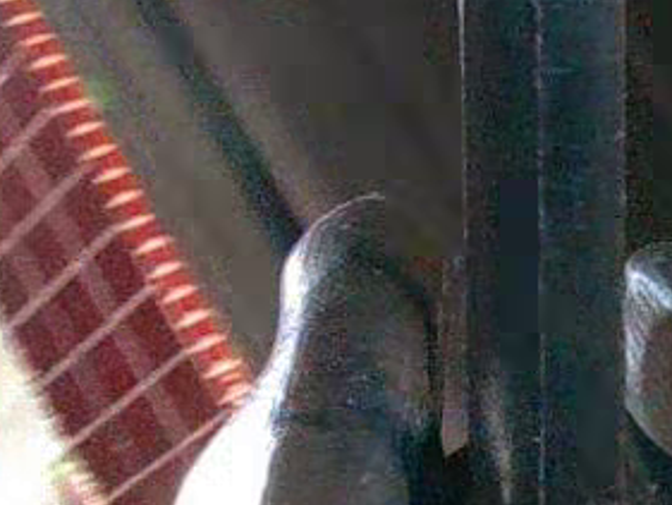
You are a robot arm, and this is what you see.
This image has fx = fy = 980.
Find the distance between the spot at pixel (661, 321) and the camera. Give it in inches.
2.8 inches
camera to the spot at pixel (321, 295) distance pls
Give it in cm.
7.4 centimetres
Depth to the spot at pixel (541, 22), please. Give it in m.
0.064 metres
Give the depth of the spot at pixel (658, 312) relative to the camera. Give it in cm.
7.2 centimetres
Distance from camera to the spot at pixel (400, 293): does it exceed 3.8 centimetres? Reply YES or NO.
YES
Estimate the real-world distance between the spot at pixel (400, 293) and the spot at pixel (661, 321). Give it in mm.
20 millimetres
